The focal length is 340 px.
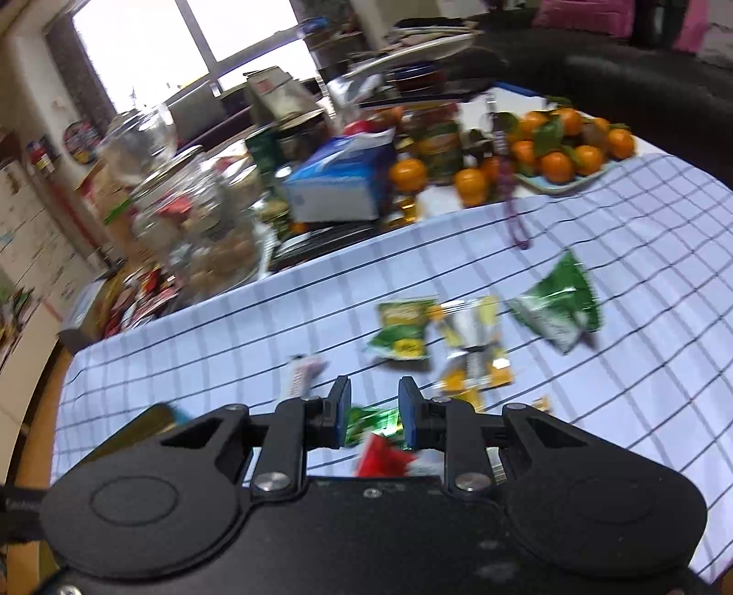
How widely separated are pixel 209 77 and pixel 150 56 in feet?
1.957

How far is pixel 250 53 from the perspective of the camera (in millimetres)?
2025

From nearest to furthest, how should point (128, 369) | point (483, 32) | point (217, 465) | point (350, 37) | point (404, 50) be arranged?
point (217, 465) → point (128, 369) → point (404, 50) → point (483, 32) → point (350, 37)

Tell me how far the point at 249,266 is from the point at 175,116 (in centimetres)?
237.9

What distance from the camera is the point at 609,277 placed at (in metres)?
0.239

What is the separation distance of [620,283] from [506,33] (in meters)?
1.297

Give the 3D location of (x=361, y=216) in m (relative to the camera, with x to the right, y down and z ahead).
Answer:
(-0.015, -0.092, 0.371)

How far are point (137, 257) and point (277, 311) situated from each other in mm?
436

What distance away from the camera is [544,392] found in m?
0.200

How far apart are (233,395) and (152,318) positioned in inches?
7.78

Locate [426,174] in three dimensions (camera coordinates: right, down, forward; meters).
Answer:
(0.061, -0.150, 0.388)

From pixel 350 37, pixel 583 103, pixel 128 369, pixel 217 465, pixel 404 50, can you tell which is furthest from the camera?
pixel 350 37

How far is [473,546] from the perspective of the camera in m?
0.040

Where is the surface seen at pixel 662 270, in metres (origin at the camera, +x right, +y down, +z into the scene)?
(0.251, -0.025, 0.219)

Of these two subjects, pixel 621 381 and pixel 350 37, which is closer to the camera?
pixel 621 381

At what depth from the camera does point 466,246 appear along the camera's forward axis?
0.321 metres

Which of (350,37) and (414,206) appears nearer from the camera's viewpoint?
(414,206)

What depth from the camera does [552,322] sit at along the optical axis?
215 millimetres

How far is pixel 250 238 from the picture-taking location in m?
0.416

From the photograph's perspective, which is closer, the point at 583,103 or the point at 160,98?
the point at 583,103

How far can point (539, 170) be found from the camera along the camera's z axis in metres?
0.362

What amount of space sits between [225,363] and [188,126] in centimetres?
240.7

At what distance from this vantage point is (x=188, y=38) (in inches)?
69.40
